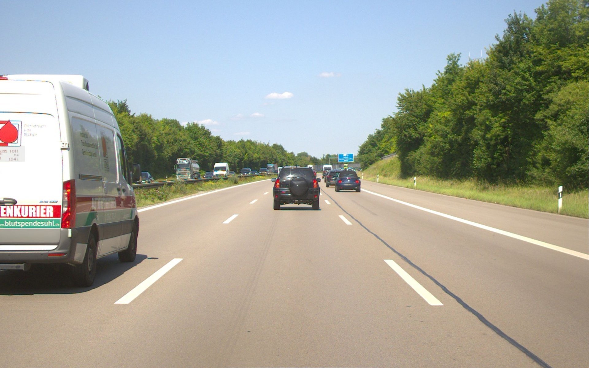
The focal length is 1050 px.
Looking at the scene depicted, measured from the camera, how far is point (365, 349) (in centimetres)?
898

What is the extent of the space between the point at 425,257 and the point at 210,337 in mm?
9601

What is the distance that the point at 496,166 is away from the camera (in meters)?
71.9

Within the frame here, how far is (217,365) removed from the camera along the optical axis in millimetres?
8195

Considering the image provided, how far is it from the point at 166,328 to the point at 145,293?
2.74 meters

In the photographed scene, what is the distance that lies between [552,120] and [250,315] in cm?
4969

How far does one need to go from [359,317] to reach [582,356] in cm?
272

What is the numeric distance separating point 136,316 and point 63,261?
1.13 metres

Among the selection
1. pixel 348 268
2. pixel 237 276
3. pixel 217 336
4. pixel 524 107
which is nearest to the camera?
pixel 217 336

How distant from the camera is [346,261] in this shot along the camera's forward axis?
1761 cm

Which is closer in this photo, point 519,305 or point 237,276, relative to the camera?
point 519,305

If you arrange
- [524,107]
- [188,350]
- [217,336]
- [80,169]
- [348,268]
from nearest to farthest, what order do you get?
1. [188,350]
2. [217,336]
3. [80,169]
4. [348,268]
5. [524,107]

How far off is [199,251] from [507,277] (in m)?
6.42

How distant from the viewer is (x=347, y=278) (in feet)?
48.4

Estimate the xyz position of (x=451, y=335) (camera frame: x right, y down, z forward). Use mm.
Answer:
(1482, 1439, 9818)

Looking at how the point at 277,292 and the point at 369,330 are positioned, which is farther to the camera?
the point at 277,292

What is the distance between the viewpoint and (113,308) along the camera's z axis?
11423 millimetres

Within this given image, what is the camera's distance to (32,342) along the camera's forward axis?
29.8 ft

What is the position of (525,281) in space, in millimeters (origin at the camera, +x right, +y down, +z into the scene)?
(3228, 1396, 14572)

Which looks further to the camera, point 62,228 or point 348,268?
point 348,268

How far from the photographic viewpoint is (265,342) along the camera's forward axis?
923cm

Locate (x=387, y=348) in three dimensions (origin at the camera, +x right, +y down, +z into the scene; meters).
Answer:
(0.81, 1.42, 8.94)

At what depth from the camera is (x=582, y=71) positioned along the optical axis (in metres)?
58.1
